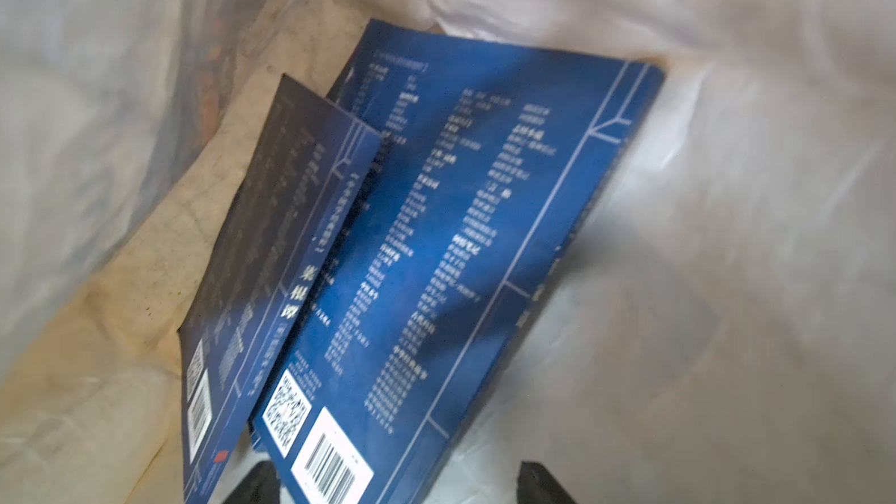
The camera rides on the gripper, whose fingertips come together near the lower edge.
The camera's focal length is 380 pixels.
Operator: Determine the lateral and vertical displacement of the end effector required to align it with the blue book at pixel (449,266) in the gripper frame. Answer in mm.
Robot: Aligning the claw with the blue book at pixel (449,266) in gripper coordinates takes 18 mm to the right and 23 mm up.
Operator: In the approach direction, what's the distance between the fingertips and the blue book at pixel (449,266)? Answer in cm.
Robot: The blue book at pixel (449,266) lies ahead of the gripper tips, along the gripper axis, by 7.0 cm.
